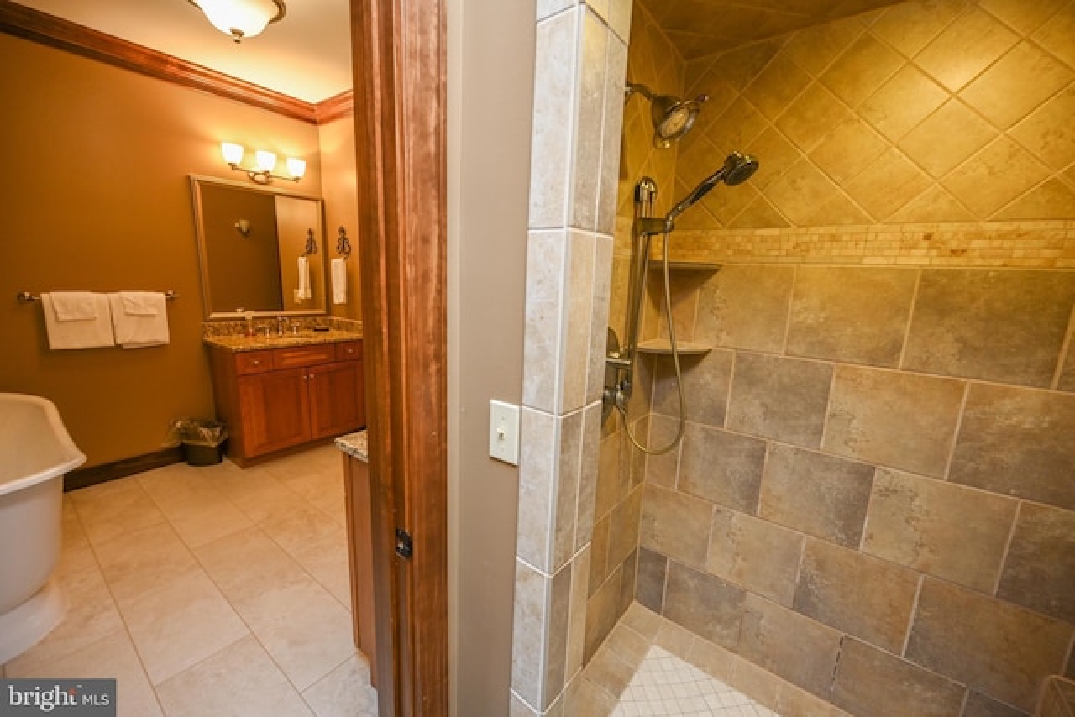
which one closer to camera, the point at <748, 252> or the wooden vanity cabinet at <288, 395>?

the point at <748, 252>

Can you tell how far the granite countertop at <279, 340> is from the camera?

333.3 cm

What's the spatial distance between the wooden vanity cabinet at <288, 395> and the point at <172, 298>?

94.6 cm

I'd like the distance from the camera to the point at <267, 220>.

357.2 cm

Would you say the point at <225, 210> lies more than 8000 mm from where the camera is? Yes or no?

no

